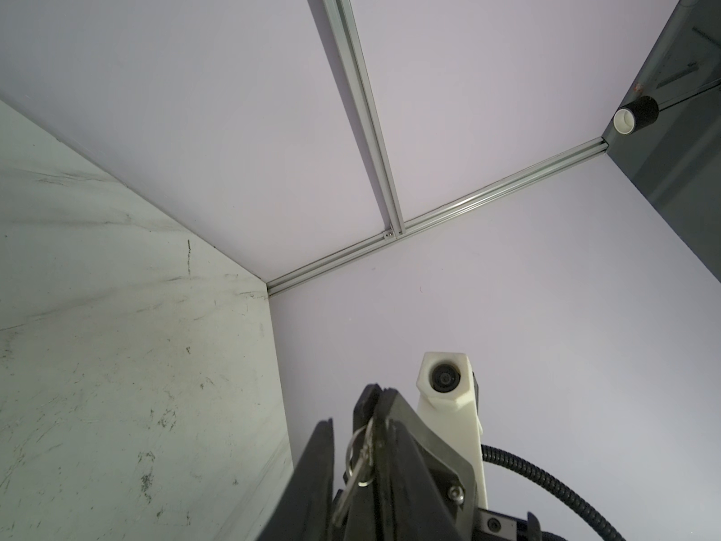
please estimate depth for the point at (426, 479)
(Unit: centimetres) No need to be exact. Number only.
7
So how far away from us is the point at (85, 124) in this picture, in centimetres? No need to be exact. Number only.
41
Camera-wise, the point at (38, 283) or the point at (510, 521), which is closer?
point at (510, 521)
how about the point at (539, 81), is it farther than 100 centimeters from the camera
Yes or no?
no
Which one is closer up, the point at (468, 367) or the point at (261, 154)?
point at (468, 367)
